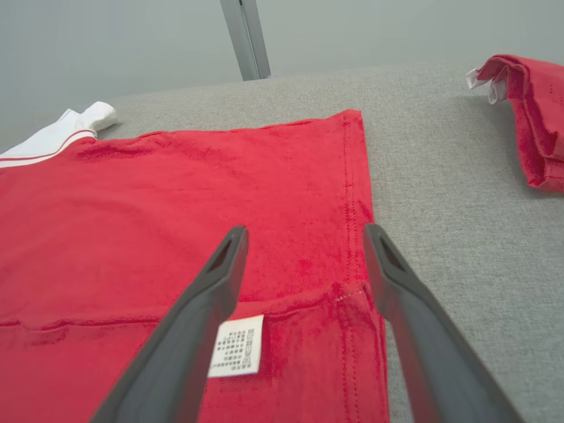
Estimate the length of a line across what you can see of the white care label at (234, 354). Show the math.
Actual size: about 2.7 cm
Endpoints: (233, 375), (237, 320)
Size in the image = sqrt((237 - 233)^2 + (375 - 320)^2) = 55 px
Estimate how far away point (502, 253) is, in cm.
16.4
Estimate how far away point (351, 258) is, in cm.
16.9
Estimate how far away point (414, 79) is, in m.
0.322
